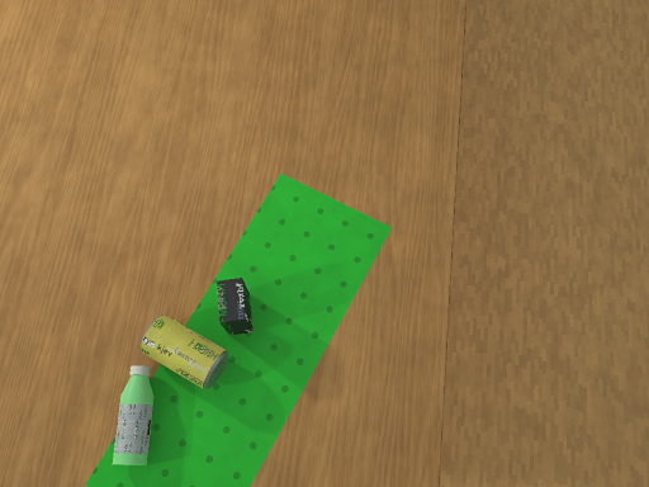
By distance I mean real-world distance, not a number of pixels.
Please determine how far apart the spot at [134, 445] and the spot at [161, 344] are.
Approximately 148 millimeters.
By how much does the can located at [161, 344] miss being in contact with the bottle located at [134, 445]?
Approximately 13 millimeters.
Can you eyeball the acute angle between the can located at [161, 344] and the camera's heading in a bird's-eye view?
Approximately 57 degrees.
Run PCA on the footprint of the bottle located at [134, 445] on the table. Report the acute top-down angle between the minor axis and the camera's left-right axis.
Approximately 4 degrees.
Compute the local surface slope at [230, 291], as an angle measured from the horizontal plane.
Approximately 0 degrees.
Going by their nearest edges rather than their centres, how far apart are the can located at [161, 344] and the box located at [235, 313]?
Approximately 25 millimeters.
